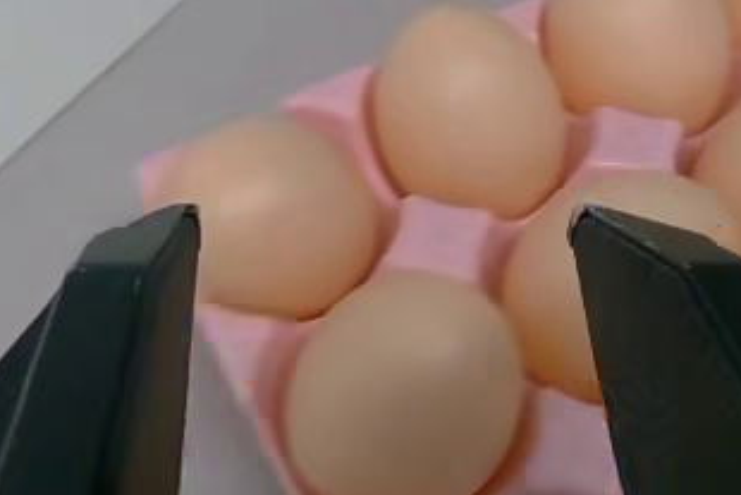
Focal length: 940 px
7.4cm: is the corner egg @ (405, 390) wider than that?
no

